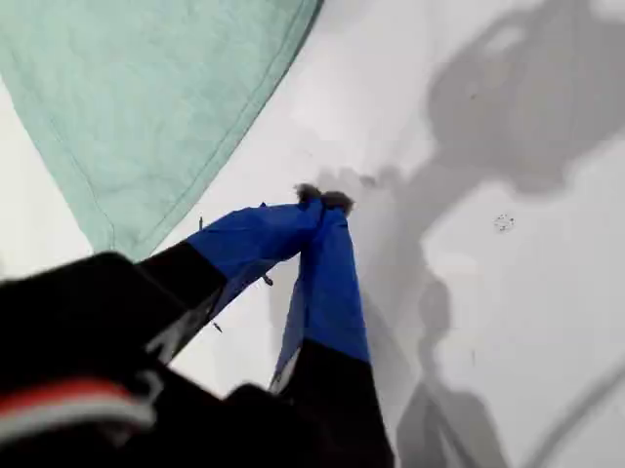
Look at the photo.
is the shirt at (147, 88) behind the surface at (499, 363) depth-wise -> Yes
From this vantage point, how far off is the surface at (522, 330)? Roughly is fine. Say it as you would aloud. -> Sixteen centimetres
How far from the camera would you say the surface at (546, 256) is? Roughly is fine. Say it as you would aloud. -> Fifteen centimetres
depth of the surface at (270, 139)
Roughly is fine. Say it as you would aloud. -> Twenty centimetres
